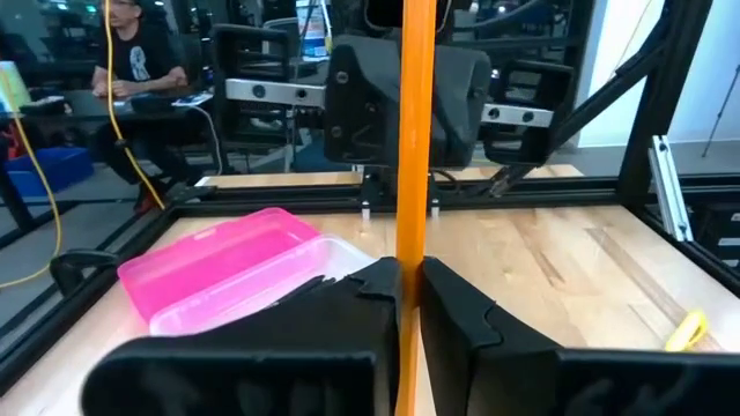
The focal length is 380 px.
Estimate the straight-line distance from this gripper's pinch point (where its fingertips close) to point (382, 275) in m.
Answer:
0.025

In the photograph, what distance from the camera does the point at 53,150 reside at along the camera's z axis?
277.0 cm

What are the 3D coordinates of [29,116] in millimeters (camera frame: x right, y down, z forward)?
(-1489, -414, 1606)

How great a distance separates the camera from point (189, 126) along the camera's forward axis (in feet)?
5.498

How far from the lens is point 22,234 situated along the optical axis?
2.179 m

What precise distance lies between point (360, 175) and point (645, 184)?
46.0 centimetres

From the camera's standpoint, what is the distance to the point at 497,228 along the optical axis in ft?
1.753

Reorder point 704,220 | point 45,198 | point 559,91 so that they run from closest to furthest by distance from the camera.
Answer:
point 559,91, point 704,220, point 45,198

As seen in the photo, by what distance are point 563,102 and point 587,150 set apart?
3.221 metres

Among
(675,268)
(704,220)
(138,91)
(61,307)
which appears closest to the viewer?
(61,307)

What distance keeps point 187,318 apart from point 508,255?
1.226ft

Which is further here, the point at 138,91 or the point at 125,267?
the point at 138,91

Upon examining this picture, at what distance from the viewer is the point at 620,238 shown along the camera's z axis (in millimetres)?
499

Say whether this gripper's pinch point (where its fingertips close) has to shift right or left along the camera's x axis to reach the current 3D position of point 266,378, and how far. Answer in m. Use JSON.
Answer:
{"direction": "left", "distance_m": 0.020}

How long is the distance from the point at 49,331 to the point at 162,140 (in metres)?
1.557

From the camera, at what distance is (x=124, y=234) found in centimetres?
209.3

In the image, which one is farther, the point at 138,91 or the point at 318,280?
the point at 138,91

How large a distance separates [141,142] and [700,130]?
375.8cm

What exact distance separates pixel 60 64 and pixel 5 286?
1.997 m

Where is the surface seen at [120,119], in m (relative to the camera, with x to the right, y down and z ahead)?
(-1.079, -0.394, 1.585)

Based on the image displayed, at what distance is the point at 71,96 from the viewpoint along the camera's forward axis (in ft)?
5.759

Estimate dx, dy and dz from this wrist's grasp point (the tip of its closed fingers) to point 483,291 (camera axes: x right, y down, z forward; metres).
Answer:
(0.113, 0.071, 0.310)

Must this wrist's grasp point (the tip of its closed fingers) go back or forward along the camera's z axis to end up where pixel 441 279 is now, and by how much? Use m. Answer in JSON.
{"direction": "back", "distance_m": 0.022}

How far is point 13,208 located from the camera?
2.162 meters

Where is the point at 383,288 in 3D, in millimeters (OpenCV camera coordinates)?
(2, 17, 81)

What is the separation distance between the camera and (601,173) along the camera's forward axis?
62.4 centimetres

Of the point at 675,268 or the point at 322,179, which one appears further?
the point at 322,179
